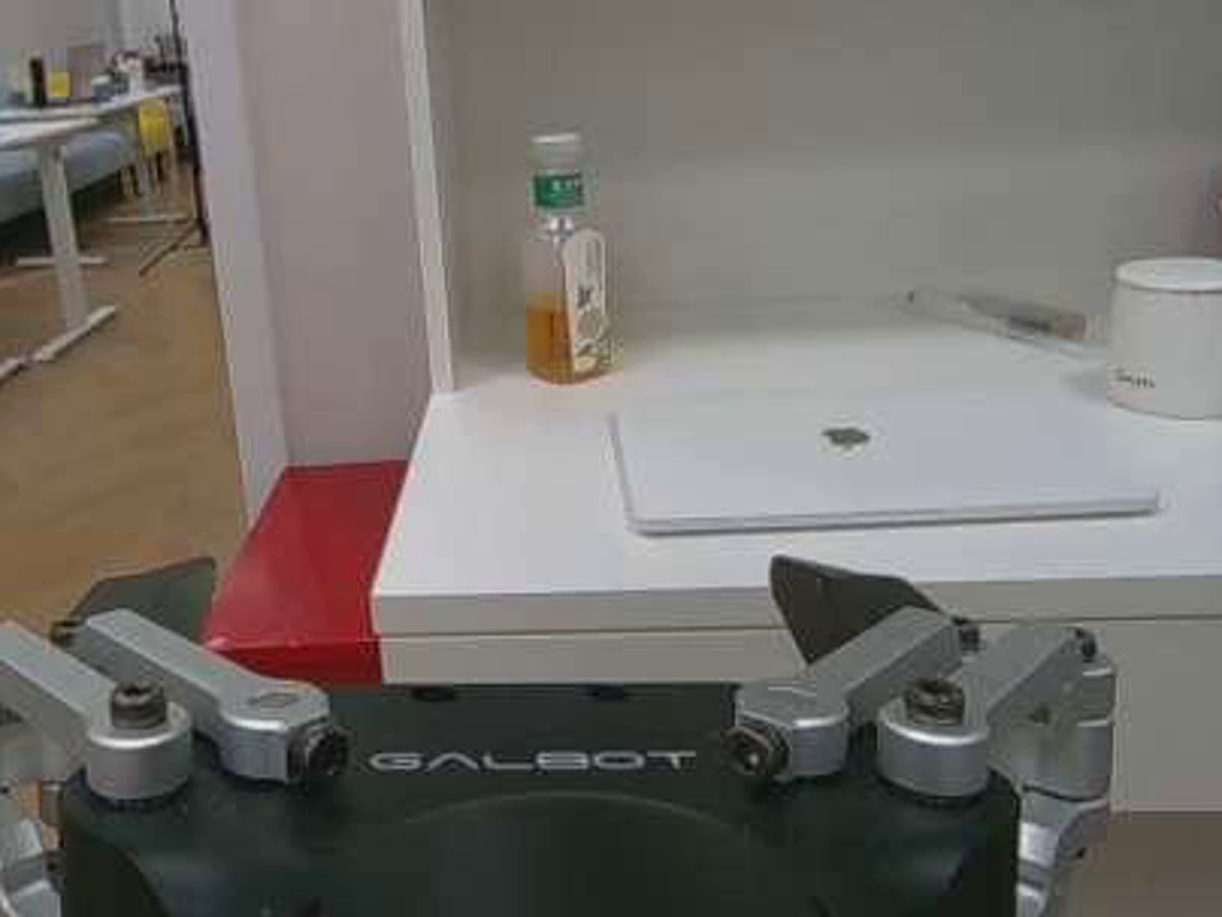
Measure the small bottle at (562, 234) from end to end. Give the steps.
Physical span ≈ 19.8 cm
Endpoints: (558, 134), (570, 382)
Span in the image = √((570 − 558)² + (382 − 134)²) = 248 px
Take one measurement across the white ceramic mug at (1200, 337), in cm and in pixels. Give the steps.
Physical span ≈ 10.7 cm
Endpoints: (1194, 419), (1207, 262)
Span in the image = √((1207 − 1194)² + (419 − 262)²) = 158 px
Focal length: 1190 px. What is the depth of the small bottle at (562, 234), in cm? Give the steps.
Depth = focal length × physical span / span in the image = 1190 × 19.8 / 248 = 95.0 cm
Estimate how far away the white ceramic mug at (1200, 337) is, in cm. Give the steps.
Depth = focal length × physical span / span in the image = 1190 × 10.7 / 158 = 80.6 cm
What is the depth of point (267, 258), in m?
1.201
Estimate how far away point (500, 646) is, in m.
0.654
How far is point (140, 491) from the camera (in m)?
2.707
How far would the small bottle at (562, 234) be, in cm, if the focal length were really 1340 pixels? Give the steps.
Depth = focal length × physical span / span in the image = 1340 × 19.8 / 248 = 107.0 cm
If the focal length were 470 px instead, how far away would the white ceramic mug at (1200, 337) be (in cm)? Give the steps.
Depth = focal length × physical span / span in the image = 470 × 10.7 / 158 = 31.8 cm
